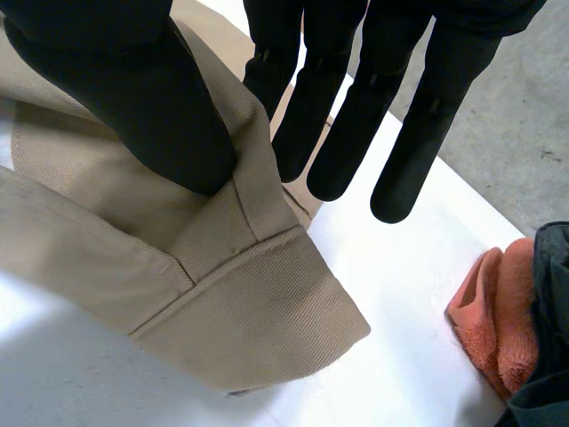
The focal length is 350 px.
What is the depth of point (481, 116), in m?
0.517
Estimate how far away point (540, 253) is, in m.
0.265
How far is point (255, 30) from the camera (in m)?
0.125
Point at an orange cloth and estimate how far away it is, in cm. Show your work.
Pixel: (489, 315)
Edge pixels: (452, 322), (531, 318)
Size in pixels = √((531 − 452)² + (322 − 318)²) = 79 px
Real size ≈ 5.7 cm
Depth = focal length × real size / size in pixels = 350 × 5.7 / 79 = 25.3 cm
